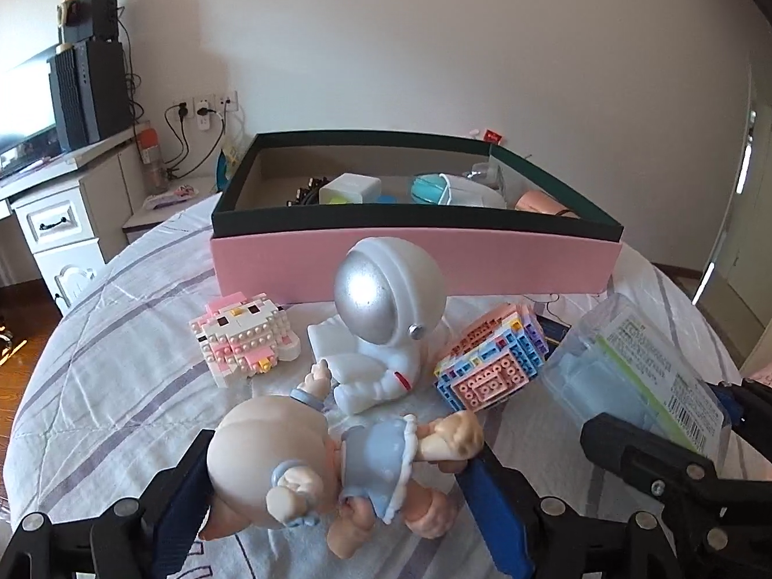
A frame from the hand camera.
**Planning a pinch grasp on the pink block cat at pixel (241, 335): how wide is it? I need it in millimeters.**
About 42 millimeters

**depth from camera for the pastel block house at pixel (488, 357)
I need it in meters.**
About 0.121 meters

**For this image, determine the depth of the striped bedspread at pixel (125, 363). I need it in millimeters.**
About 163 millimeters

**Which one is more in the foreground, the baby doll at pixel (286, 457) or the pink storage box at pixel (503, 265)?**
The baby doll

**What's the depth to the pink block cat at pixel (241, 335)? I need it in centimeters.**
About 14.9 centimeters

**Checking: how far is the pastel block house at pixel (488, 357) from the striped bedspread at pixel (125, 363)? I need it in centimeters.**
About 17.0 centimeters

